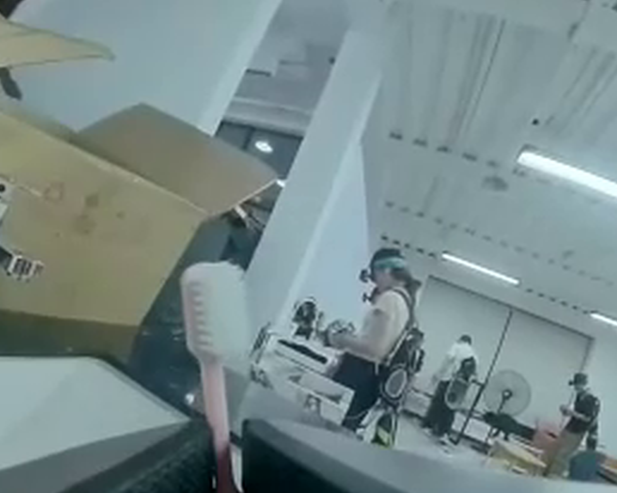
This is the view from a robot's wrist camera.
Query: camera distance: the toothbrush at (214, 305) less than pixel (486, 142)? Format: JSON
Result: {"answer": true}
Query: For this image, is pixel (269, 151) less than 330 centimeters away from the camera? Format: JSON
Result: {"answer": false}
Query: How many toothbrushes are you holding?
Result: Just one.
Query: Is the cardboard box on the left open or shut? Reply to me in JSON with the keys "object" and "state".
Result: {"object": "cardboard box", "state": "open"}
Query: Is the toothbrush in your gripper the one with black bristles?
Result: The toothbrush in your gripper has white bristles, not black ones.
